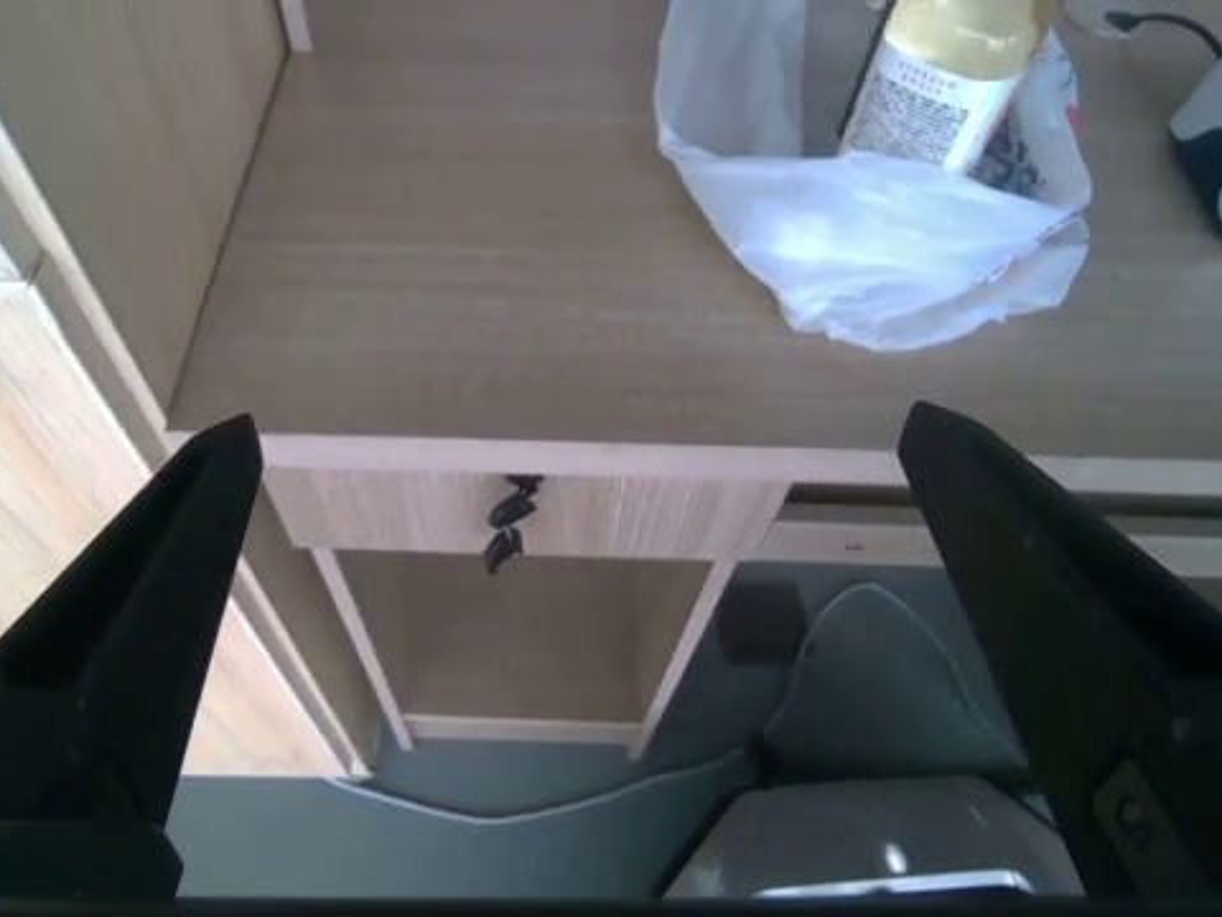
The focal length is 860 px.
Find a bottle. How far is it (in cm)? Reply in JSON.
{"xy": [953, 52], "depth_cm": 36.2}
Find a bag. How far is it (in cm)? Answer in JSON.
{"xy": [902, 253], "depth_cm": 40.4}
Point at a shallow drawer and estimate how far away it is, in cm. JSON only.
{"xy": [350, 510], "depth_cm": 50.3}
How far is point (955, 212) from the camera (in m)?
0.393
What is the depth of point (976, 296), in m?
0.414
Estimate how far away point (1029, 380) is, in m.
0.433
